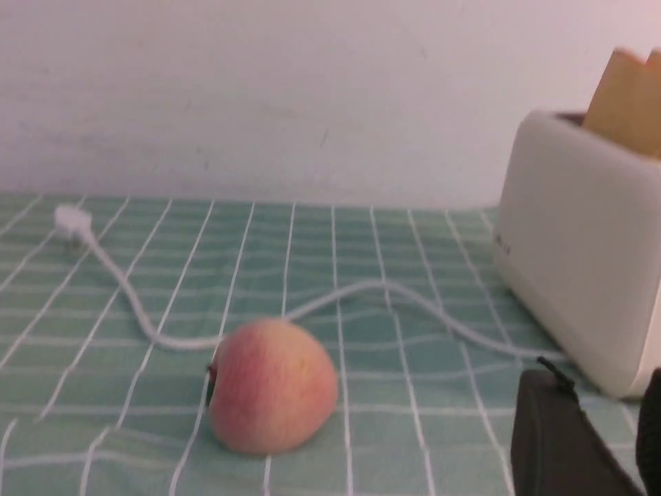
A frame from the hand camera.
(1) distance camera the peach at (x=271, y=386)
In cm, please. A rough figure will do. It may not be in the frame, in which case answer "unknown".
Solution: 34 cm
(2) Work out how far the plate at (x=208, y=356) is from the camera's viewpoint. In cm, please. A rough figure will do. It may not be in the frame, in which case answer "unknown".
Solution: unknown
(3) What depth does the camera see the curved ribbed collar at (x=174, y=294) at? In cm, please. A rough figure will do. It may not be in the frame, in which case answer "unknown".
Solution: unknown
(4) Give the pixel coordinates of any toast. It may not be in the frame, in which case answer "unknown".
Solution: (x=647, y=104)
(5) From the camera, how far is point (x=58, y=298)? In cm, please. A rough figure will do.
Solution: 50 cm
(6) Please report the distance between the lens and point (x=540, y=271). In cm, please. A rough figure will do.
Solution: 50 cm
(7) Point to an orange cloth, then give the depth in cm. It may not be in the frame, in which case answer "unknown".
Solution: unknown
